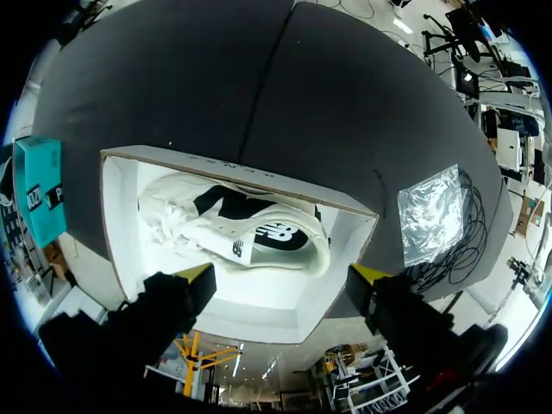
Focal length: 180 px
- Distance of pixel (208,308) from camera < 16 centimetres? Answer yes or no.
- no
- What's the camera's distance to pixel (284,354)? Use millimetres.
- around 1768 millimetres
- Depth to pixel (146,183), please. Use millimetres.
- around 258 millimetres
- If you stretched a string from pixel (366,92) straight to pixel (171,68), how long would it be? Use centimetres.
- around 34.0 centimetres
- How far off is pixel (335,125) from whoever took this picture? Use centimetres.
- around 26.1 centimetres
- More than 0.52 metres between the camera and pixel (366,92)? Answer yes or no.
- no
